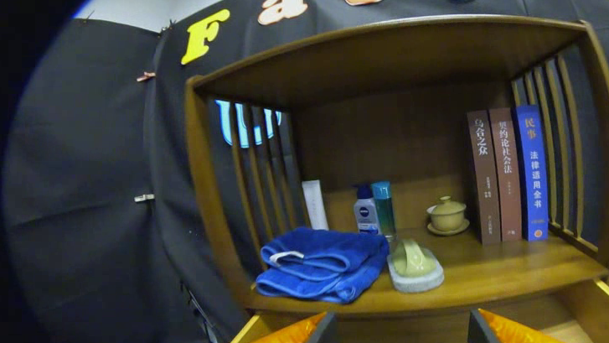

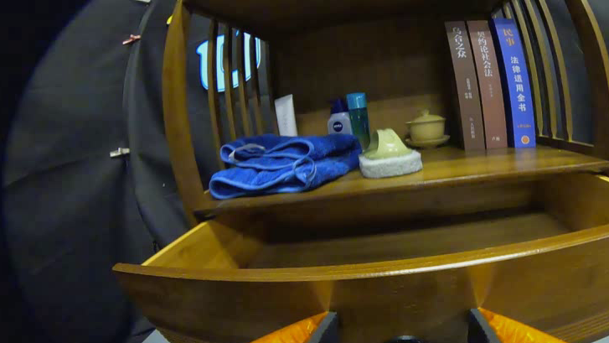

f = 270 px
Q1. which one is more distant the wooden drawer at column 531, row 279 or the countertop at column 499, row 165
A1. The countertop.

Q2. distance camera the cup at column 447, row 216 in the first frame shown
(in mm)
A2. 463 mm.

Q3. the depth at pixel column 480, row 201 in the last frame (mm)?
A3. 350 mm.

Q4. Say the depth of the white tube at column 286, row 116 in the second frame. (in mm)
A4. 568 mm.

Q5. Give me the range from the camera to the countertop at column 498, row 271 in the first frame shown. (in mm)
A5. 282 mm.

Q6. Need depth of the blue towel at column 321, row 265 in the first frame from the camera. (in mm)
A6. 372 mm.

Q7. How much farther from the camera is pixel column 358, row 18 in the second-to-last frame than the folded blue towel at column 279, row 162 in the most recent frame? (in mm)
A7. 583 mm.

